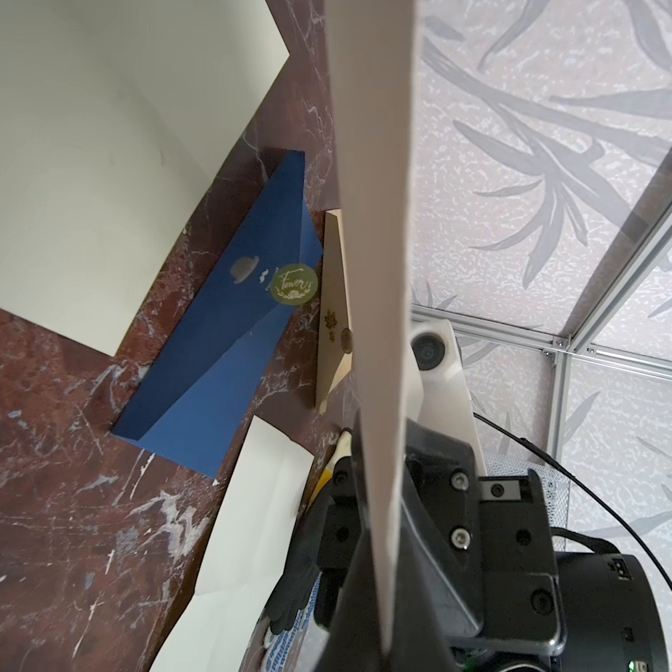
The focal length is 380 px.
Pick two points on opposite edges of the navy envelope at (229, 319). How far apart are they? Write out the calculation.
Real size ≈ 20.5 cm
Opposite edges: (162, 455), (303, 172)
Apparent size = √((303 - 162)² + (455 - 172)²) = 316 px
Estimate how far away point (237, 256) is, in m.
0.250
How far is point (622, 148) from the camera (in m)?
0.457
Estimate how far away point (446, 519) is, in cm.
14.6
